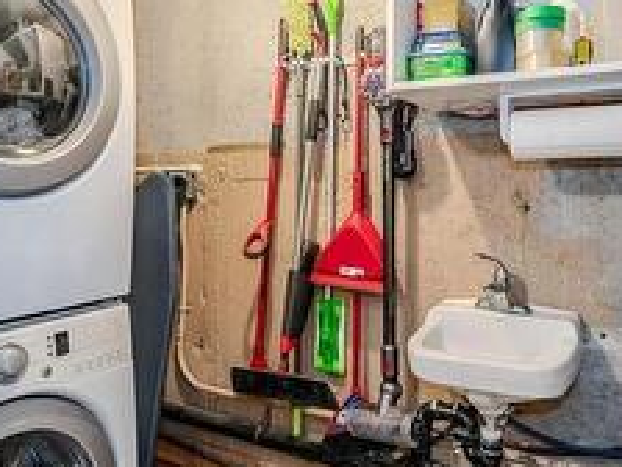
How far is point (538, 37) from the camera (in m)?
1.125
